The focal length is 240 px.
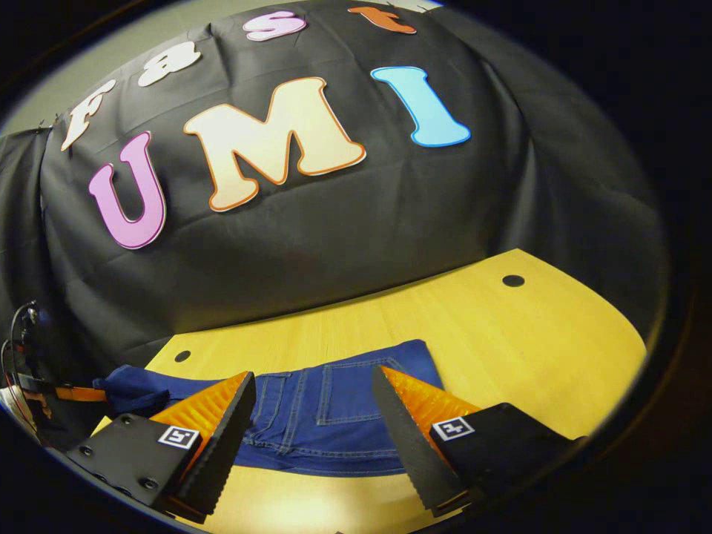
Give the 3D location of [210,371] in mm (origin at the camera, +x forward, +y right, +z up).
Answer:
(395, -304, -261)

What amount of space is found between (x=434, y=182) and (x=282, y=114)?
0.379 meters

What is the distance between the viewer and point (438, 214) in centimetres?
53.0

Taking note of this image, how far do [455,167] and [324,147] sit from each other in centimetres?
31.0

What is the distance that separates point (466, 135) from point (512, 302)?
1.489 feet

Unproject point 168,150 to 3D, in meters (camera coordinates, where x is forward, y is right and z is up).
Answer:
(0.360, -0.415, 0.321)

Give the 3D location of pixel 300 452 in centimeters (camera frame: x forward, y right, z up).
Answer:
(19.5, -5.1, -25.2)

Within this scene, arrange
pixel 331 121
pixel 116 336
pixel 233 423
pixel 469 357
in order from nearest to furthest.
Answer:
pixel 233 423 → pixel 469 357 → pixel 331 121 → pixel 116 336

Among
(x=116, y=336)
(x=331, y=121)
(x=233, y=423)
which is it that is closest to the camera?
(x=233, y=423)

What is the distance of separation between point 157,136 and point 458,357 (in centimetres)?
82.2

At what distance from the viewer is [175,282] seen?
480 mm

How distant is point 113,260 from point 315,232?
60.0 centimetres

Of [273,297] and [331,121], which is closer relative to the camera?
[331,121]

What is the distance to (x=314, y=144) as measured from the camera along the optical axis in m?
0.433

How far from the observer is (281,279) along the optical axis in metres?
0.527

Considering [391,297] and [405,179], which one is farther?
[391,297]

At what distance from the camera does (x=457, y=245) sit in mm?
574

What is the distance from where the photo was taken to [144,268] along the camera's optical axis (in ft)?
1.448

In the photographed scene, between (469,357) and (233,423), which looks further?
(469,357)

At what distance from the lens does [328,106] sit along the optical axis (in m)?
0.413

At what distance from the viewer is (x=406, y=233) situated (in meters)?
0.533

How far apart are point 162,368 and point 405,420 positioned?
2.124ft

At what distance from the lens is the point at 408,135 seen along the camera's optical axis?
0.456m
